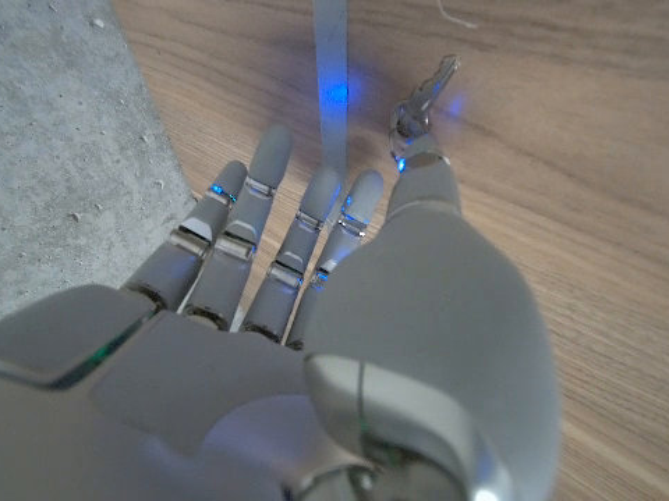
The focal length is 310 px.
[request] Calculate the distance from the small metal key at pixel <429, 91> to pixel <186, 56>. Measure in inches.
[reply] about 7.3 in
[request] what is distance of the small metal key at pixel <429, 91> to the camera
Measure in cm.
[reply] about 13.7 cm
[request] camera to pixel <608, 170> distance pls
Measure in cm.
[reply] about 11.9 cm
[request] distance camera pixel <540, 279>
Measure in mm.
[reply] about 160 mm
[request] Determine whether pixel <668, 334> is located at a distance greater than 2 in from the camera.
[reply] yes
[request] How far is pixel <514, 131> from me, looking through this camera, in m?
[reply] about 0.128 m
